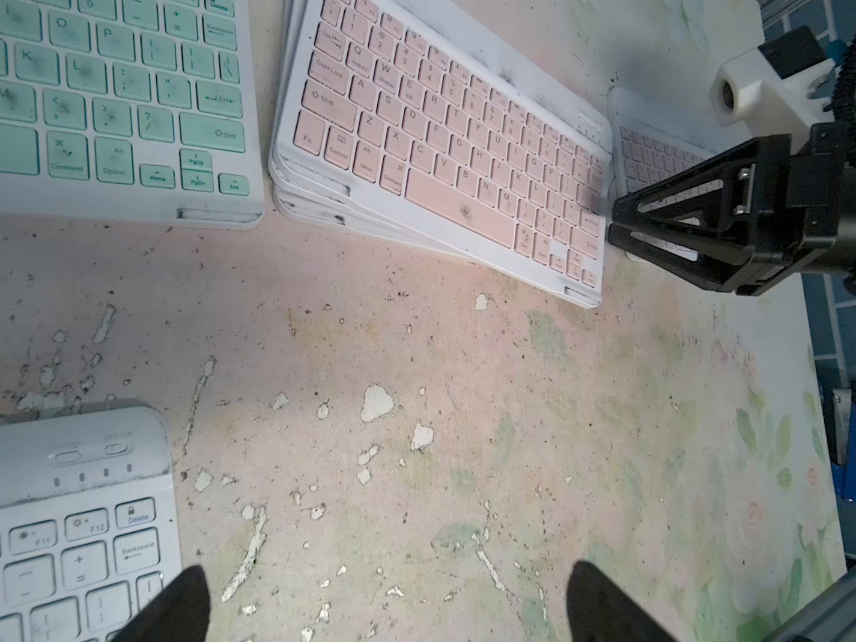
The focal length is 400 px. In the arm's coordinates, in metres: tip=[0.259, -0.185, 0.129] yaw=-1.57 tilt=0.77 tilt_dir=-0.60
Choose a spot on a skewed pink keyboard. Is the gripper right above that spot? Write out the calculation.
Skewed pink keyboard: pixel (398, 118)
Going straight down, the gripper lands at: (276, 472)
Offset right in the picture ≈ 0.058 m
Offset up in the picture ≈ 0.181 m
Picture right, in the arm's axes = (cos(yaw), sin(yaw)) = (cos(-1.57), sin(-1.57)) = (0.001, -1.000)
Picture up, in the arm's axes = (-sin(yaw), cos(yaw)) = (1.000, 0.001)
Move = offset right × picture right + offset up × picture up = 0.058 × (0.001, -1.000) + 0.181 × (1.000, 0.001) = (0.181, -0.058) m
Target = tip + move = (0.259, -0.185) + (0.181, -0.058) = (0.440, -0.243) m
Distance to move = √(0.181² + (-0.058)²) = 0.190 m
Lined up (within 0.02 m)? 0.190 ≥ 0.02, so no
